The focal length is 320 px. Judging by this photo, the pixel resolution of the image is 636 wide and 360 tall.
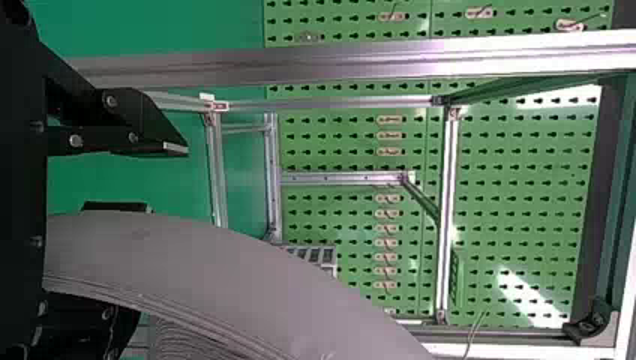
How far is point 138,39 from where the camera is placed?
1.281 ft

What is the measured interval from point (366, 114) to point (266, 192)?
392mm

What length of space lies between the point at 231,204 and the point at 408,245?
2.001 feet

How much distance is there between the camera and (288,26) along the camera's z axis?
1.001 meters

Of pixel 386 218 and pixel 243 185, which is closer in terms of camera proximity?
pixel 243 185

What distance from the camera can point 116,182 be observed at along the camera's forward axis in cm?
35.5

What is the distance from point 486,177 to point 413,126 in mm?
275

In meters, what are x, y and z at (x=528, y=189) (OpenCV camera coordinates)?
(0.646, 0.023, 0.981)

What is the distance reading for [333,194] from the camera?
1044 millimetres

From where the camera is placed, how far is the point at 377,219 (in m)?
1.039

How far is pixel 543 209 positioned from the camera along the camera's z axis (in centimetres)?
98.3

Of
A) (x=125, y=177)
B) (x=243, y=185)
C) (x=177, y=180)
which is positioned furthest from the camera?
(x=243, y=185)

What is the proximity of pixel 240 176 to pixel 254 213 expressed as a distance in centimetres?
14.6

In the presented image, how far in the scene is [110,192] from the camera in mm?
344

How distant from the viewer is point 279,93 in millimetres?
1025

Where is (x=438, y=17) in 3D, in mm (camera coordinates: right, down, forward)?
(362, -491, 956)

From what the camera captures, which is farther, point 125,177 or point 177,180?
point 177,180
